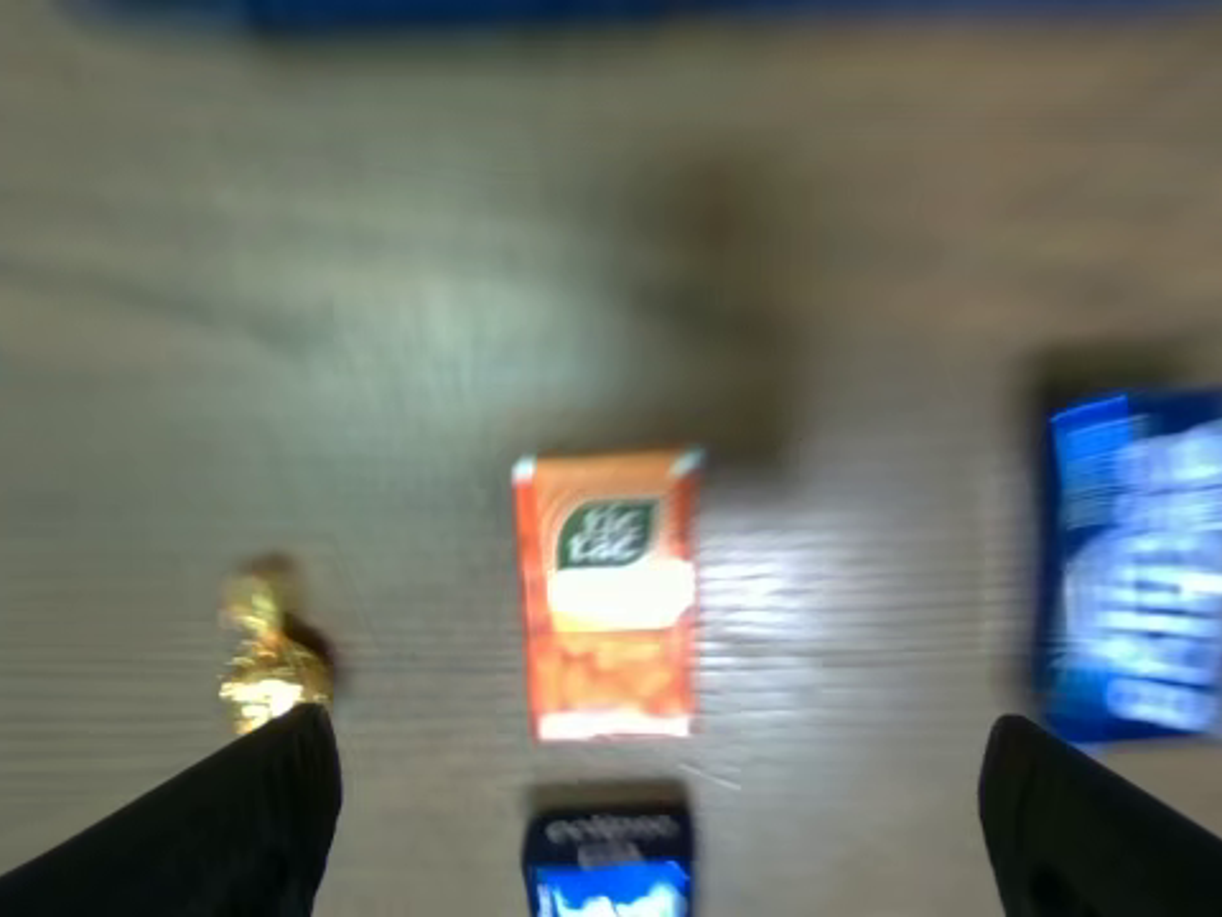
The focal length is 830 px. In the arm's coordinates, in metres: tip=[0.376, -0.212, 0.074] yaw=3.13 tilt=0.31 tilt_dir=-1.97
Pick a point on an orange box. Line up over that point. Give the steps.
Orange box: at (604, 592)
Spot straight below the gripper: (625, 583)
Gap right in the image ~ -0.004 m
Gap up in the image ~ -0.002 m
Image right, in the arm's axes = (cos(yaw), sin(yaw)) = (cos(3.13), sin(3.13)) = (-1.000, 0.012)
Image up, in the arm's axes = (-sin(yaw), cos(yaw)) = (-0.012, -1.000)
Move = gap right * image right + gap up * image up = -0.004 * (-1.000, 0.012) + (-0.002) * (-0.012, -1.000) = (0.004, 0.002) m
New position = tip + move = (0.376, -0.212) + (0.004, 0.002) = (0.380, -0.210) m
Length of the move = sqrt(0.004**2 + 0.002**2) = 0.004 m
Lined up before the move (within 0.02 m)? 0.004 < 0.02, so yes
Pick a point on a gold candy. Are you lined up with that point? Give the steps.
Gold candy: at (263, 645)
Spot straight below the gripper: (625, 583)
Gap right in the image ~ -0.079 m
Gap up in the image ~ -0.019 m
Image right, in the arm's axes = (cos(yaw), sin(yaw)) = (cos(3.13), sin(3.13)) = (-1.000, 0.012)
Image up, in the arm's axes = (-sin(yaw), cos(yaw)) = (-0.012, -1.000)
Move = gap right * image right + gap up * image up = -0.079 * (-1.000, 0.012) + (-0.019) * (-0.012, -1.000) = (0.079, 0.018) m
New position = tip + move = (0.376, -0.212) + (0.079, 0.018) = (0.455, -0.194) m
Length of the move = sqrt(0.079**2 + 0.018**2) = 0.081 m
Lined up (within 0.02 m)? 0.081 >= 0.02, so no
